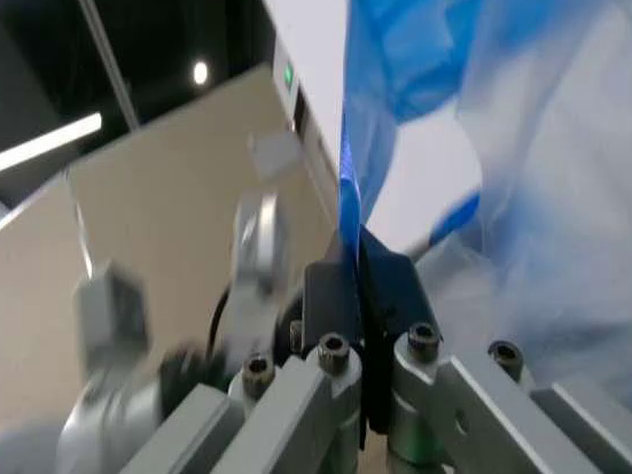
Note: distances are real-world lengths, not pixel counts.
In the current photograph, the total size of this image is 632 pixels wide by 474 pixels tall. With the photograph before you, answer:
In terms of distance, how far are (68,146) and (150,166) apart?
266.1 centimetres

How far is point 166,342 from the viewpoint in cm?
202.1

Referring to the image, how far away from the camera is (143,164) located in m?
2.209

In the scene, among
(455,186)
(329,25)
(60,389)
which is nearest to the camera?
(455,186)

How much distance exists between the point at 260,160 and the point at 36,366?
1.514 m

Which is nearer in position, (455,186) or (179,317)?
(455,186)

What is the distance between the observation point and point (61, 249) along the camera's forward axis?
2.097 m

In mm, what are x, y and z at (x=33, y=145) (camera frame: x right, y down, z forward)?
(-2989, -728, 3849)

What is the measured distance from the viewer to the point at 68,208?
7.033 ft

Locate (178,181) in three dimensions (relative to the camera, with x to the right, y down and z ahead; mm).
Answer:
(-826, -247, 2208)

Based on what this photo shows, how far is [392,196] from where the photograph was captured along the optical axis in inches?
27.14

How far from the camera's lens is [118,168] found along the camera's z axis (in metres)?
2.189

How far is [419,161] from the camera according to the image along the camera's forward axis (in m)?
0.600

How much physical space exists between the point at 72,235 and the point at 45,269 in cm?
20.1

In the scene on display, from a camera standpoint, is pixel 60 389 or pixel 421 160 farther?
pixel 60 389

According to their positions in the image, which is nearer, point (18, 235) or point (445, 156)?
point (445, 156)

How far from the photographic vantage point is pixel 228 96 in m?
2.326

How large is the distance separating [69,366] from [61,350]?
0.274 ft

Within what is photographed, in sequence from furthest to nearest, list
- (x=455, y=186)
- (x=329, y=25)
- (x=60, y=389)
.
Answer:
(x=60, y=389), (x=329, y=25), (x=455, y=186)

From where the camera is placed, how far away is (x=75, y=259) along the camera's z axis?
2.088 meters

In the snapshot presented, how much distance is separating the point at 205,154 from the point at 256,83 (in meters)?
0.474

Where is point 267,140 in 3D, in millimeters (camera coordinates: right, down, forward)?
(-303, -449, 2316)

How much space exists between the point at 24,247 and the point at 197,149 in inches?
42.19
